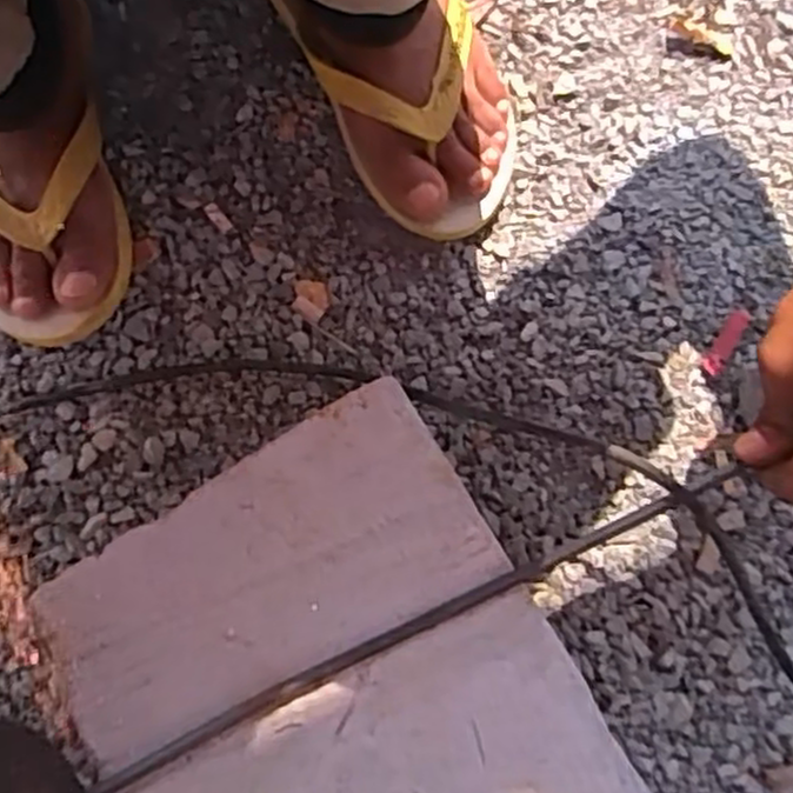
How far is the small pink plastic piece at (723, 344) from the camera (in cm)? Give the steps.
Edge pixels: (746, 310), (704, 376)
True size: about 4.4 cm
Size in pixels = sqrt((746 - 704)^2 + (376 - 310)^2) = 78 px
Focal length: about 870 px
Depth = focal length * true size / size in pixels = 870 * 4.4 / 78 = 49.1 cm
